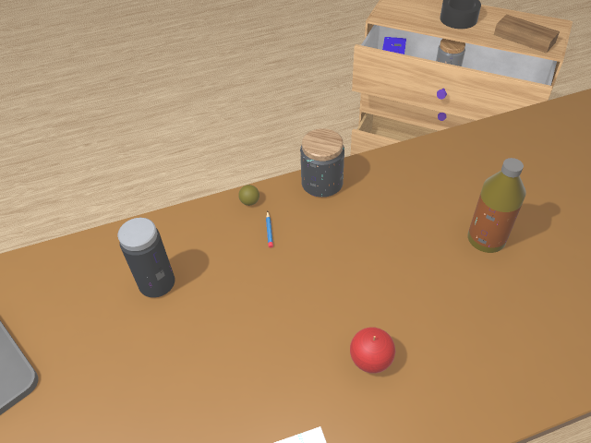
Work out how far the ball at <248, 195> is from the camera's viewpoint. In centimetres, please.

105.7cm

From the camera, how far is the bottle at <498, 208> (centimetres)?

90.9cm

What distance is point <313, 176> from the camera at (centimetres)?

105.0cm

Please tell me the depth of the jar at <146, 257> as seen from the camera. In centimetres, please.

86.9cm

Compute the depth of point <138, 244> in camera coordinates. In centimetres, please.

84.9cm

What's the camera's distance to point <6, 389> (centimetres)?

85.8cm

For point <328, 87> and point <425, 424>, whose distance to the camera is larger?

point <328, 87>

At what distance from the camera does point <531, 208> appear (centimetres)?

105.9cm

